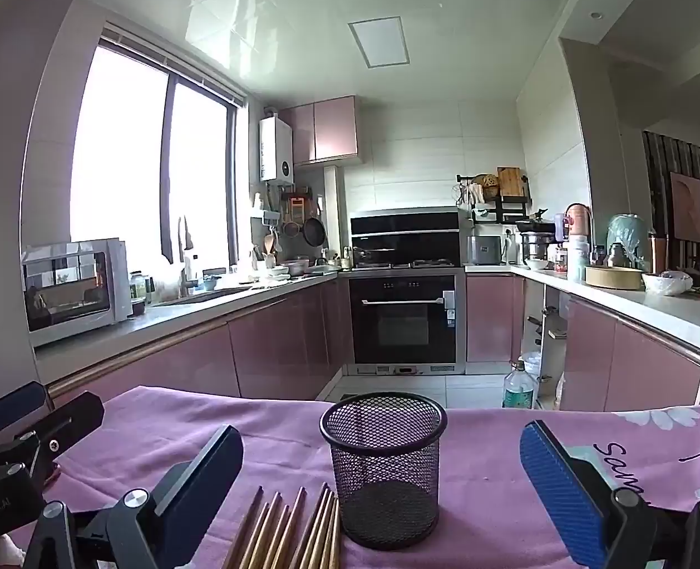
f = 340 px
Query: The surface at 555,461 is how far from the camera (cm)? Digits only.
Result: 7.1
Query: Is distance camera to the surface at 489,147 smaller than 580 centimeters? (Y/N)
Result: Y
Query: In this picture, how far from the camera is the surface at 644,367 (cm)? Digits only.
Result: 57.0
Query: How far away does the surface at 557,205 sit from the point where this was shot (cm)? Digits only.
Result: 194.2
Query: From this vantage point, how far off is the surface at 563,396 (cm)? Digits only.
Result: 117.2
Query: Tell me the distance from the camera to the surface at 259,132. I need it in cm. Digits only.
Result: 249.3
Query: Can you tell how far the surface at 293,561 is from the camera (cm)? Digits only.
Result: 18.1
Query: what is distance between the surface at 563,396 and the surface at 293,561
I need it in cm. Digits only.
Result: 139.2
